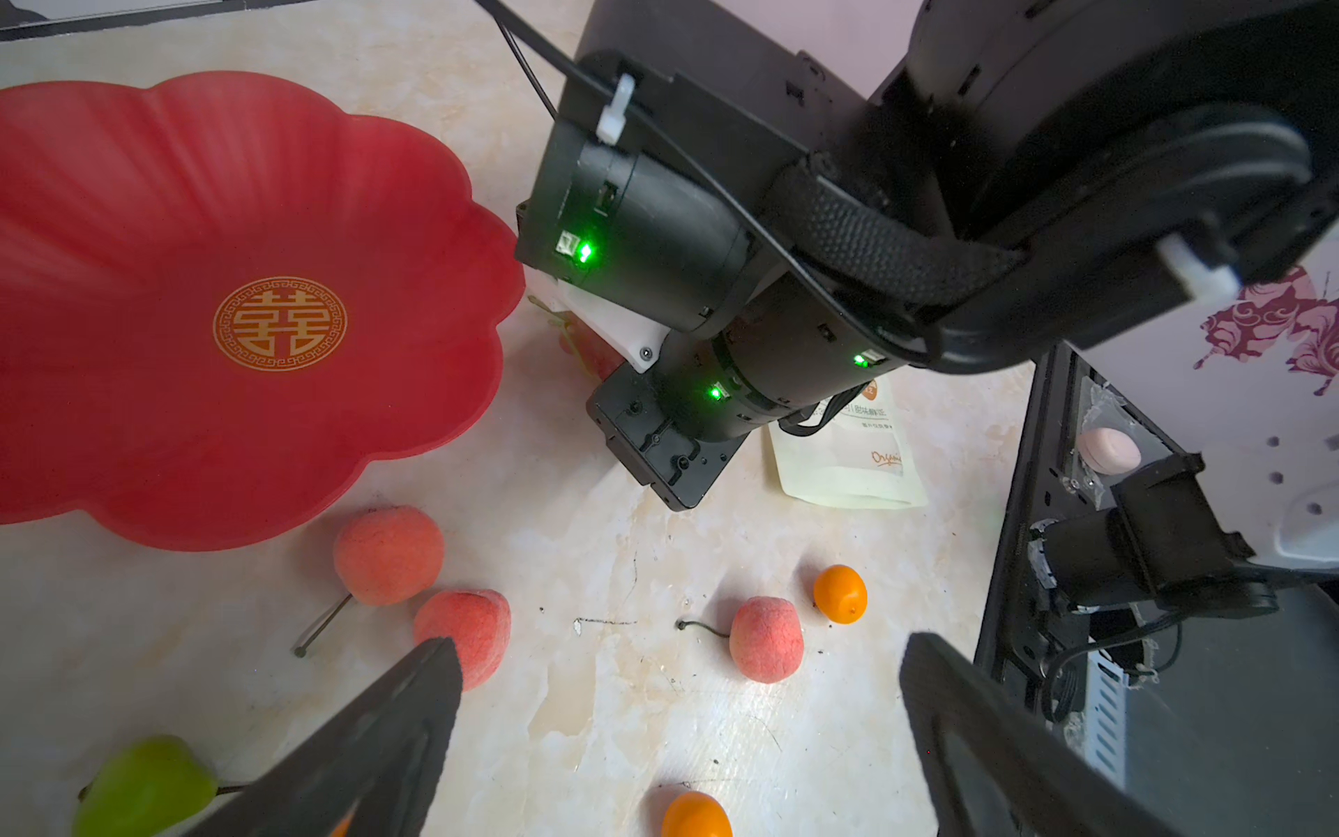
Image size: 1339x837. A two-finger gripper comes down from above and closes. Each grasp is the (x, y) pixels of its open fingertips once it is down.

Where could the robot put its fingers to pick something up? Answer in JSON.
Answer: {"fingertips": [[741, 582], [776, 699]]}

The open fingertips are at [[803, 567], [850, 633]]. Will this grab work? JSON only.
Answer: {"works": true}

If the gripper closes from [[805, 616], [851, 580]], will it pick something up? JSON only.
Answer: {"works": true}

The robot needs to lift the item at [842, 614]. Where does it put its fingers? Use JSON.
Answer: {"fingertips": [[813, 552], [848, 642]]}

